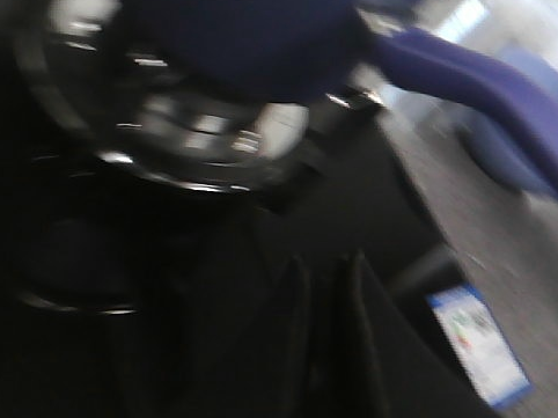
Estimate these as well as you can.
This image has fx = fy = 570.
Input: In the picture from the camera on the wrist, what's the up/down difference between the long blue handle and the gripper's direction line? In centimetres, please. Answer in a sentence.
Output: It's 2 cm up.
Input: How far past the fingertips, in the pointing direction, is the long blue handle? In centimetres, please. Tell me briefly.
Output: 12 cm.
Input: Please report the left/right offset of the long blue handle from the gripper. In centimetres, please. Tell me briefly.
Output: Close to 4 cm right.
